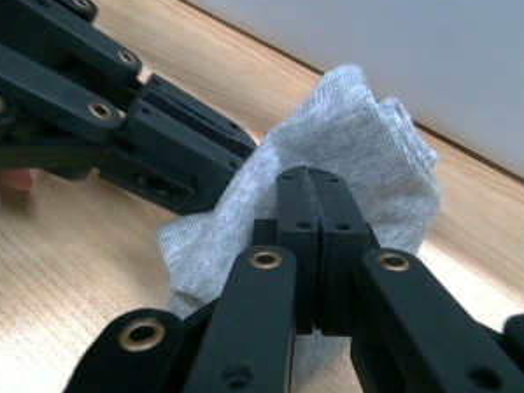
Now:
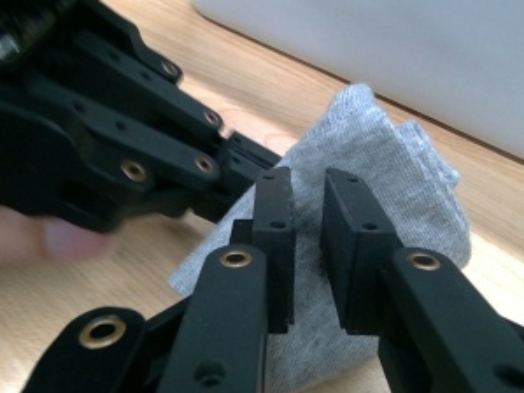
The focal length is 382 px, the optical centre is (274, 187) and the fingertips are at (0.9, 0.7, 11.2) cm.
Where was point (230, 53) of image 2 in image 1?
[173, 24]
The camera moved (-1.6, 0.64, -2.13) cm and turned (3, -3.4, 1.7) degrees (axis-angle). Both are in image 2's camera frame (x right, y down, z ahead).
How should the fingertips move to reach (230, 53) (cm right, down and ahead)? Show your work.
Match in image 1: (173, 24)
Lens distortion: small
With the camera's turn undone = (173, 24) rotated by (-3, 3.4, -1.7) degrees = (194, 52)
Shift in x = 194 - 230 = -36 px
Pixels from centre = 194 - 274 = -80 px
Depth = (focal length · move right - pixels from centre · move ahead) / shift = (382 · (-1.6) - (-80) · (-2.13)) / (-36) = (-611.2 - 170.4) / (-36) = -781.6 / (-36) = 21.7 cm
Right of the camera = (x - centre x) · depth / focal length = (230 - 274) · 21.7 / 382 = -2.5 cm
Down from the camera = (y - centre y) · depth / focal length = (53 - 187) · 21.7 / 382 = -7.6 cm
Offset = (right, down, depth) - fingertips = (-2.5, -7.6, 21.7) - (0.9, 0.7, 11.2) = (-3.4, -8.3, 10.5) cm
Would closing now pinch that exact spot? no
